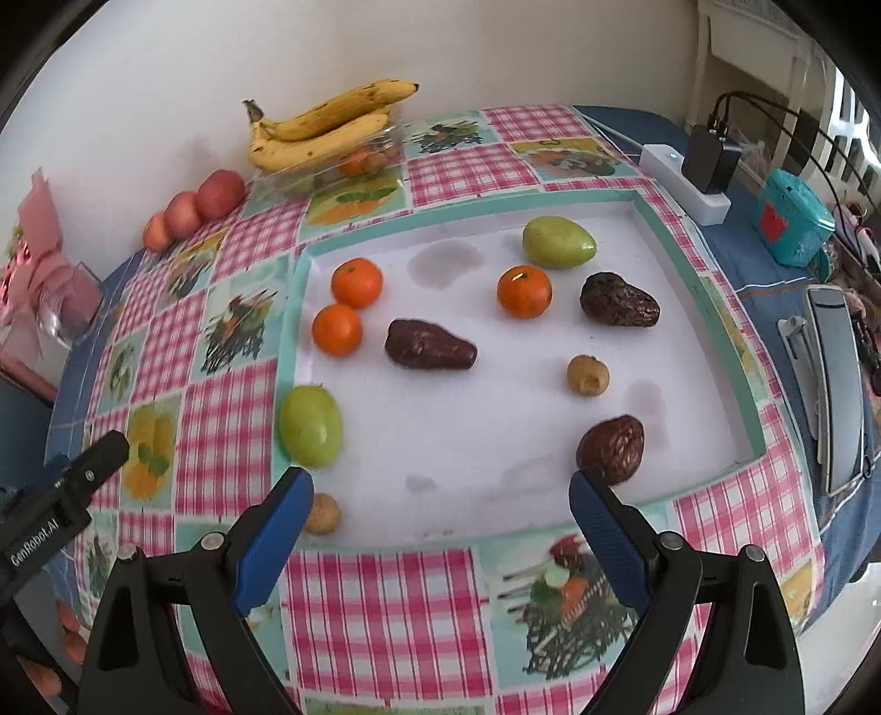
Hey, quick question: would the dark wrinkled date be too wide for the gripper if the fingers open to 40 millimetres? (yes/no) -> No.
Compared with the green fruit at x=310, y=427, is the small tan fruit at x=588, y=375 further right or left in the photo? -> Right.
If the small tan fruit at x=588, y=375 had to go to where the dark wrinkled date at x=430, y=345 is, what would the move be in the camera's left/right, up/down and forward/back directions? In mm, please. -> Left 82 millimetres, then up 16 millimetres, then forward 18 millimetres.
